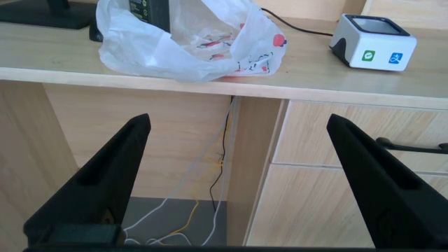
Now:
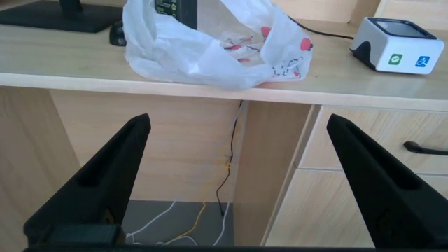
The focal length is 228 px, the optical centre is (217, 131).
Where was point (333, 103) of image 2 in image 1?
[301, 98]
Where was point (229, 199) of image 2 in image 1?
[222, 197]
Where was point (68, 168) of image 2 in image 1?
[63, 163]
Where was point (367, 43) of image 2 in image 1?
[343, 39]
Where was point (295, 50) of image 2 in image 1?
[267, 46]
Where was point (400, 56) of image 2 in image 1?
[373, 52]
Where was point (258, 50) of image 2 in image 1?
[230, 46]
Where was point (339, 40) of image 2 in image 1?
[322, 37]
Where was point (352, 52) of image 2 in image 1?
[331, 49]
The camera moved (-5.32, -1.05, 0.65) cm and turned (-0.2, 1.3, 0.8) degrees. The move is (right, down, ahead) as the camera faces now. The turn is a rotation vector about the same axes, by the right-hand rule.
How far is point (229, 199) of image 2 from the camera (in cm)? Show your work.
Same point in image 1: (222, 197)
Lens distortion: small
Without the rotation = (222, 197) rotated by (0.2, -1.3, -0.8) degrees = (218, 196)
Disparity in x = 218 - 229 = -11 px
Pixels from centre = 218 - 217 = 1 px
Depth = (focal length * move right - pixels from centre * move ahead) / disparity = (228 * (-5.32) - 1 * 0.65) / (-11) = (-1212.96 - 0.65) / (-11) = -1213.61 / (-11) = 110.3 cm
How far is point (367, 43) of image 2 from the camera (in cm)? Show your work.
Same point in image 1: (343, 39)
Lens distortion: too large to triangulate
Depth ~ 40.5 cm
